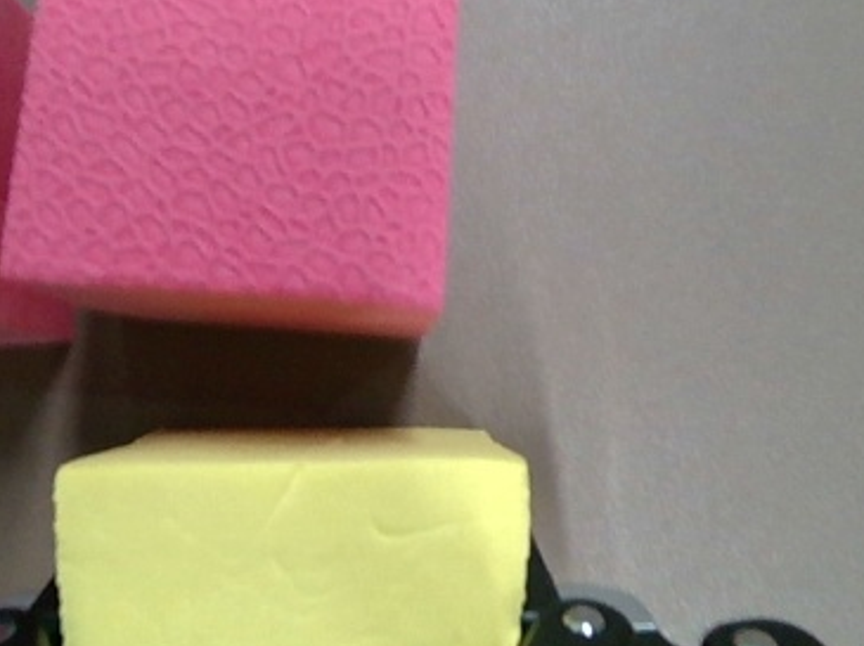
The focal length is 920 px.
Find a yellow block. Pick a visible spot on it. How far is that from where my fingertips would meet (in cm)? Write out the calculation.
Where the fingertips would meet: pixel (314, 545), depth ≈ 16.4 cm
Yellow block: pixel (292, 604), depth ≈ 11.0 cm
Forward = object depth - fingertip depth = 11.0 - 16.4 = -5.4 cm
Right of the fingertips ≈ 0.1 cm
Down from the fingertips ≈ -1.2 cm
Straight-line distance = √(forward² + right² + down²) = √((-5.4)² + 0.1² + (-1.2)²) = 5.5 cm
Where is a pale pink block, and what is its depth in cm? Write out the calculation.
Position in the image: (235, 136)
Edges: (25, 97), (451, 120)
Apparent span = √((451 - 25)² + (120 - 97)²) = 427 px
Actual span ≈ 5.9 cm
Depth = focal length × actual span / apparent span = 920 × 5.9 / 427 = 12.7 cm
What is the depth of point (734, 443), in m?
0.17
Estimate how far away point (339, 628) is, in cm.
11.0
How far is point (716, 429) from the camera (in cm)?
17.6
